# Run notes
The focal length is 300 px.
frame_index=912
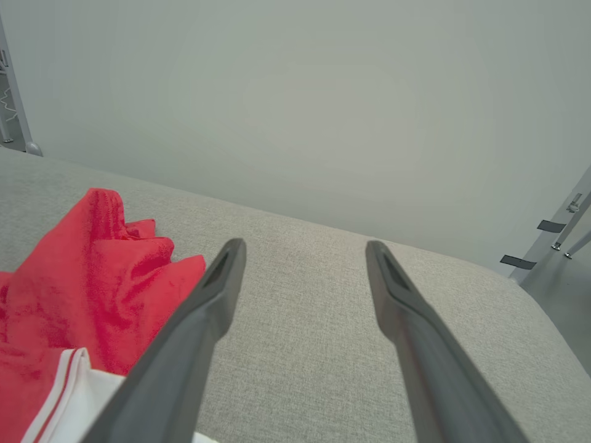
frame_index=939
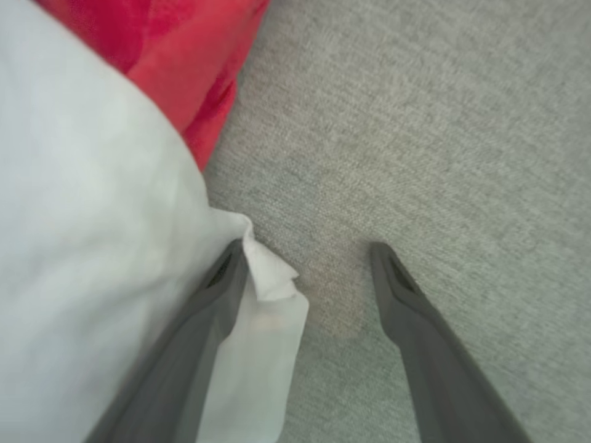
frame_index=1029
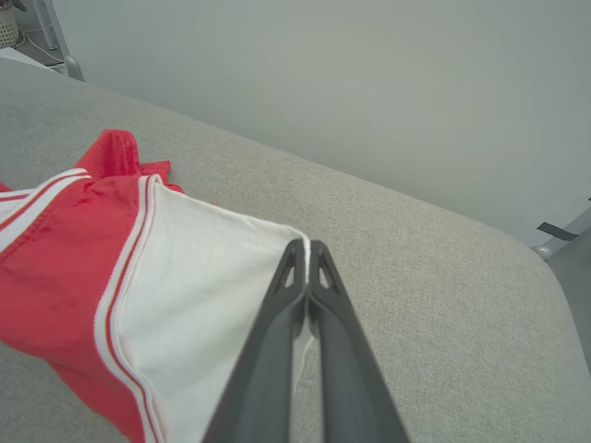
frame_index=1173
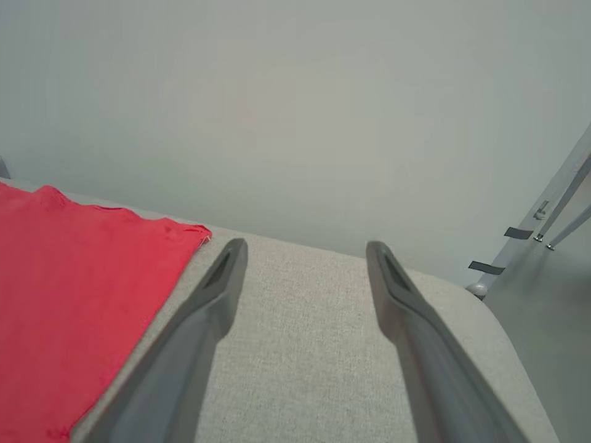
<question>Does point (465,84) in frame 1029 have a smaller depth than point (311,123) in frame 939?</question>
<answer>No</answer>
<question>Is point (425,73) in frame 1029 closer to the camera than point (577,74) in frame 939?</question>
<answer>No</answer>
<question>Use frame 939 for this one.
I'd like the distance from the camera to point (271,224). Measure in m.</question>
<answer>About 0.096 metres</answer>
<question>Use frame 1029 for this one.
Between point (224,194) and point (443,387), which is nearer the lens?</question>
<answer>Point (443,387)</answer>
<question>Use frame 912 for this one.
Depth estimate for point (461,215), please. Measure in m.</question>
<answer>About 0.586 metres</answer>
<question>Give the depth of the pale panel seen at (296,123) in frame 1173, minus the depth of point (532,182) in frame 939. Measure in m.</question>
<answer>0.432 metres</answer>
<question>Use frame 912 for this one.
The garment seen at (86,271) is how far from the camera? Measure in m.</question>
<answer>About 0.234 metres</answer>
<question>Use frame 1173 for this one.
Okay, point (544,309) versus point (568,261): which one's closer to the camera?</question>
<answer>Point (544,309)</answer>
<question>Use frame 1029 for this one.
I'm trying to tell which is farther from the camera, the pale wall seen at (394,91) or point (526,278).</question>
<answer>The pale wall seen at (394,91)</answer>
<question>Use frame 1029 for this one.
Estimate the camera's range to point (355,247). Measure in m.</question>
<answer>About 0.334 metres</answer>
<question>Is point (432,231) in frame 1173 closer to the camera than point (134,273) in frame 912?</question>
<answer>No</answer>
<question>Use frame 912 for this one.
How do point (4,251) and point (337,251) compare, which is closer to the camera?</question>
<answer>Point (4,251)</answer>
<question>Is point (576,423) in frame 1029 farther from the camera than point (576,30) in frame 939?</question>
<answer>Yes</answer>
